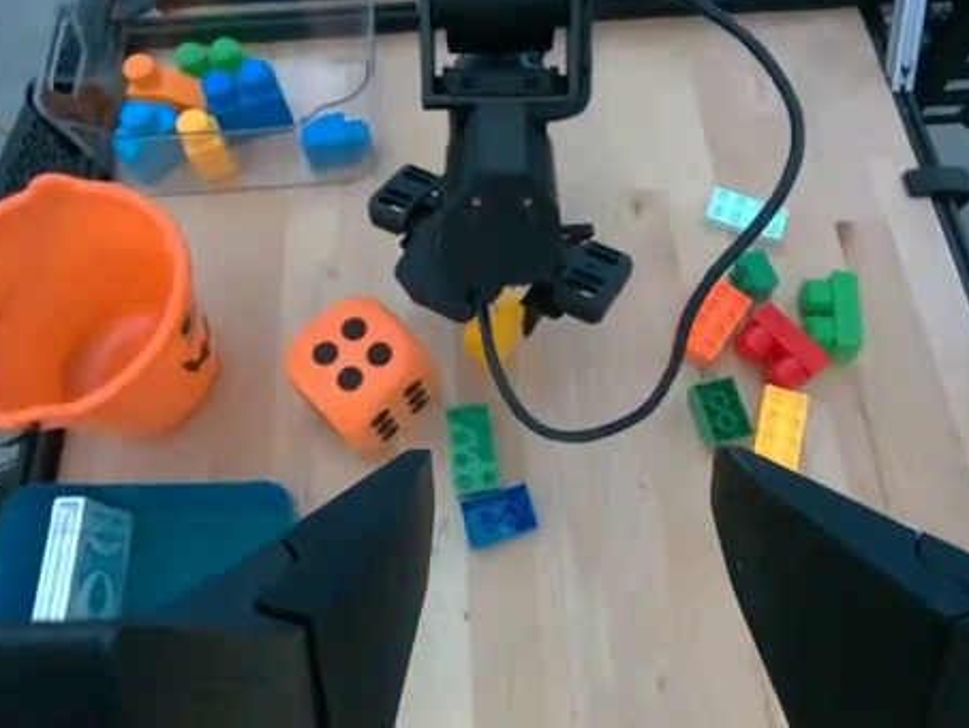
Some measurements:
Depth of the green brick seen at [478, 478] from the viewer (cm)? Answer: Depth: 48.3 cm.
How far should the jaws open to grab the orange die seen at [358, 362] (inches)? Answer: Approximately 3.9 in.
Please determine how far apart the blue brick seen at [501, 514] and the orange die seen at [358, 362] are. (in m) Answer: I'd say 0.142 m.
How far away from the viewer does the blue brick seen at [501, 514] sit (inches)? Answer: Its depth is about 18.7 in.
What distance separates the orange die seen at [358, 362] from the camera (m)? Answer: Roughly 0.456 m from the viewpoint.
